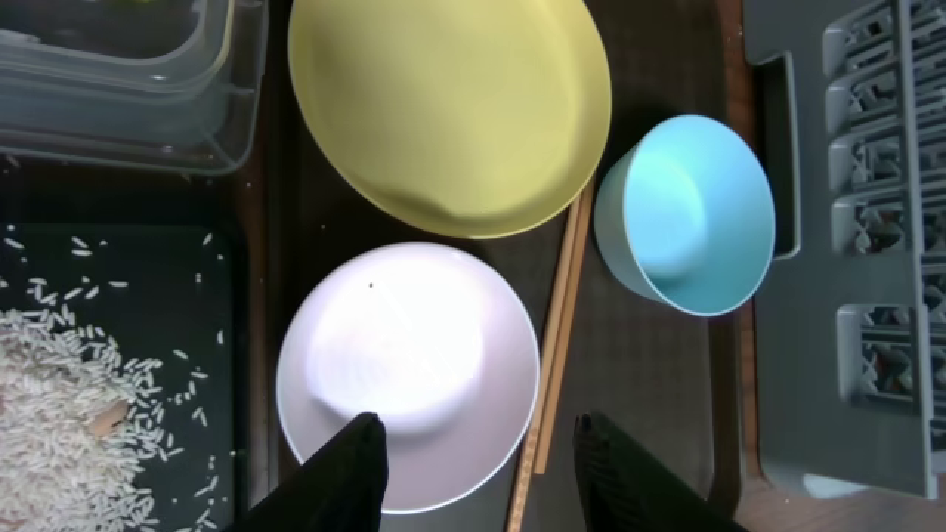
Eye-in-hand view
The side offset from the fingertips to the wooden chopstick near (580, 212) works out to 6 cm to the right.
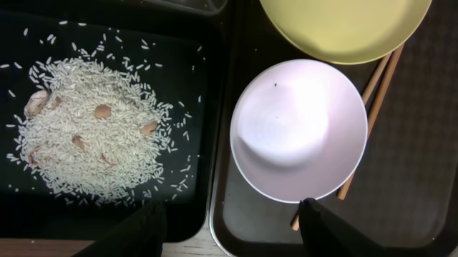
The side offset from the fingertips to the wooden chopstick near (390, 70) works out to 17 cm to the right.
